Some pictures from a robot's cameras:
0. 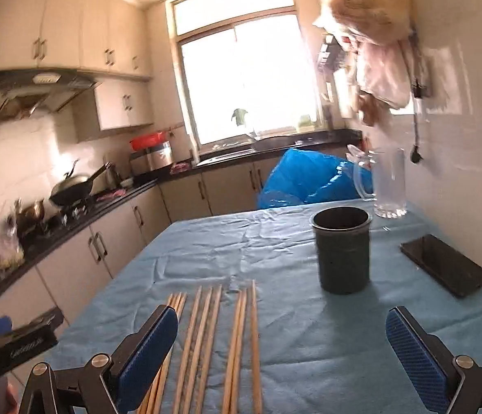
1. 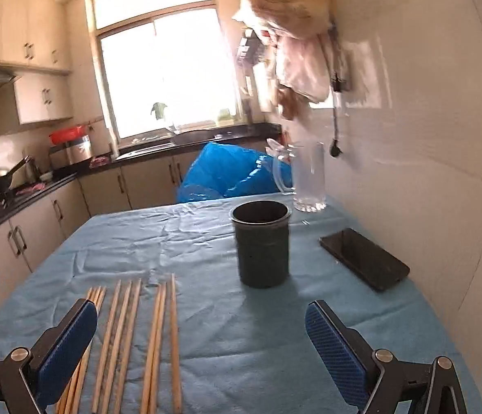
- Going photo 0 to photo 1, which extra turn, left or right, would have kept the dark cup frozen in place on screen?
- left
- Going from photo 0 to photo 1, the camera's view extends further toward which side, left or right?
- right
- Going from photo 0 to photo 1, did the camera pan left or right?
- right
